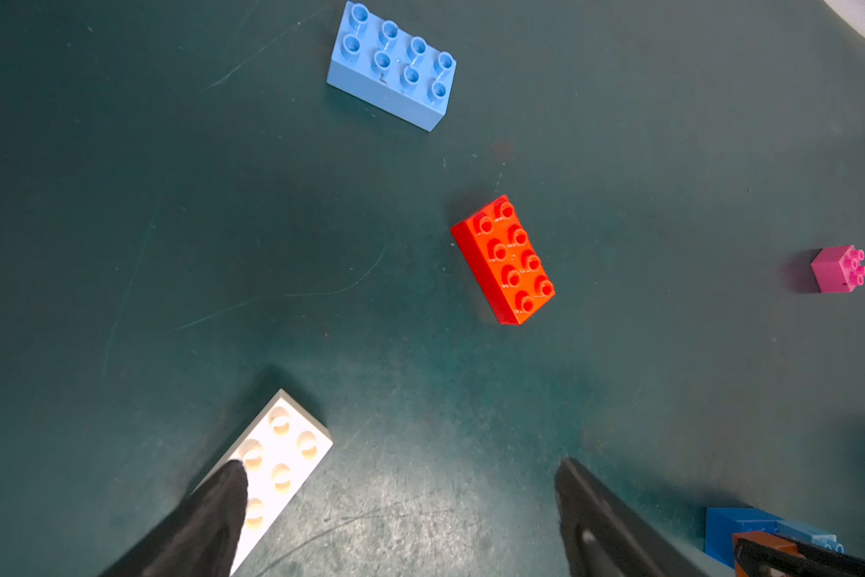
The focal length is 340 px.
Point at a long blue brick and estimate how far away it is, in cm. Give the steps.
Pixel: (386, 68)
Endpoints: (336, 39), (450, 94)
Span in the image = sqrt((450 - 336)^2 + (94 - 39)^2) = 127 px
True span: about 6.1 cm
Distance from the camera = focal length * true span / span in the image = 340 * 6.1 / 127 = 16.3 cm
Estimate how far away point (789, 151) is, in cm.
32.4
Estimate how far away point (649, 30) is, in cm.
26.6
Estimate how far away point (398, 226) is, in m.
0.19
